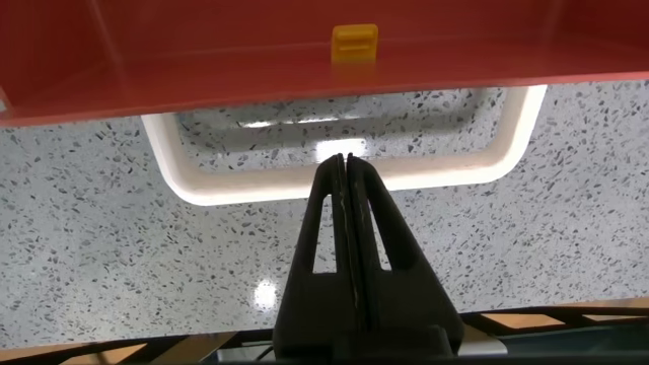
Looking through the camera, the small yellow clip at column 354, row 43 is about 4 inches away.
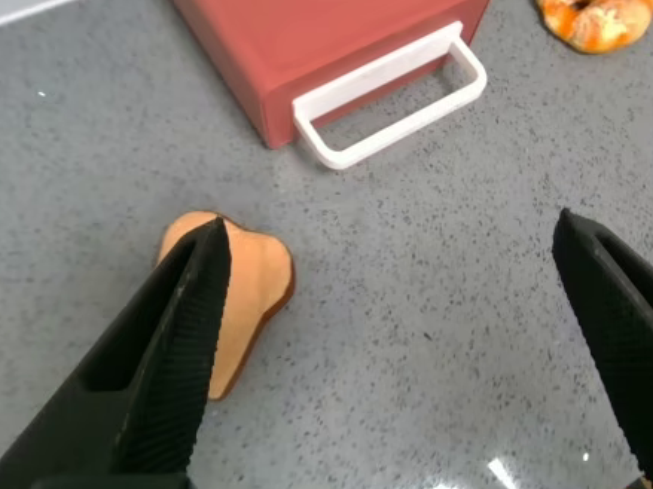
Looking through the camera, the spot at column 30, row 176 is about 15 inches away.
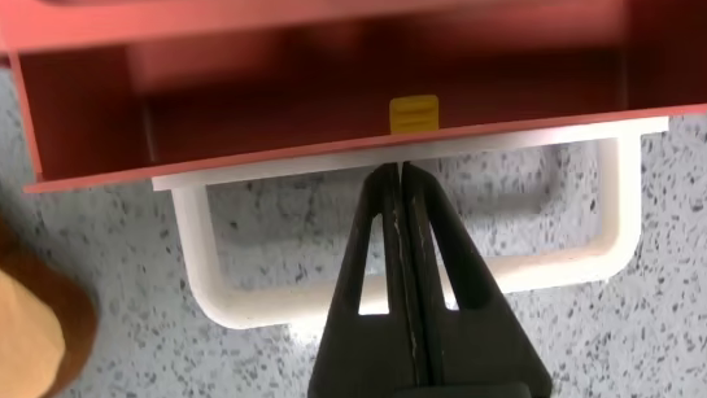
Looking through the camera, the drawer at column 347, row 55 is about 6 inches away.
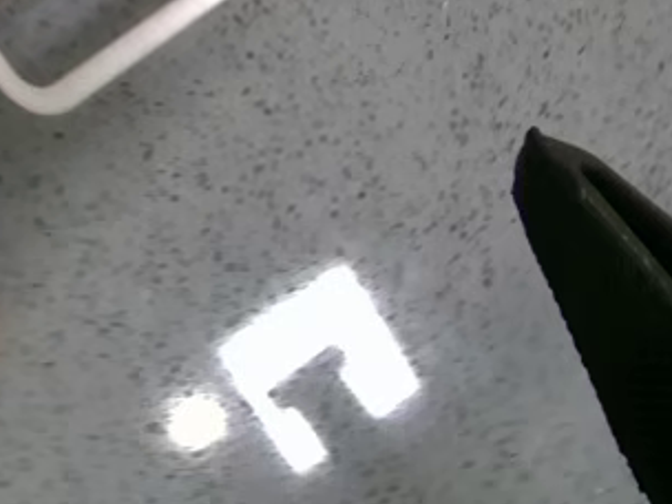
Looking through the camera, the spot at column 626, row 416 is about 4 inches away.
